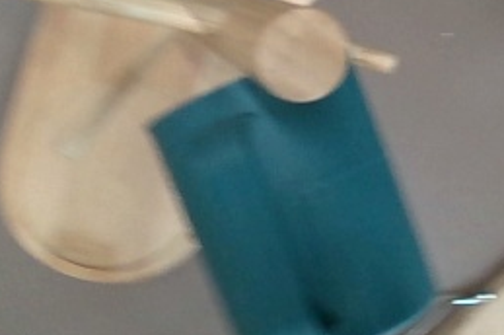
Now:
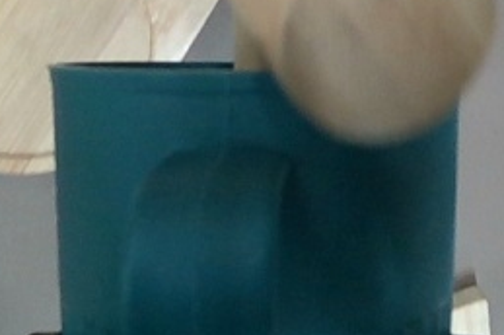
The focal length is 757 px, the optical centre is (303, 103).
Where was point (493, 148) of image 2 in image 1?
out of view
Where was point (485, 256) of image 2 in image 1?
out of view
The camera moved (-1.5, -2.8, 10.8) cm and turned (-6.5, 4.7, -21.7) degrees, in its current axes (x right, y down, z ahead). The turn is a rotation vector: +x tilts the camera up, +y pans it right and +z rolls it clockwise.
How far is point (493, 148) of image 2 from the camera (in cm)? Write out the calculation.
In image 1: out of view, so can't triangulate
Depth by eye ≈ 46.0 cm
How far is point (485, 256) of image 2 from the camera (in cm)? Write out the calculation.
In image 1: out of view, so can't triangulate
Depth by eye ≈ 49.5 cm
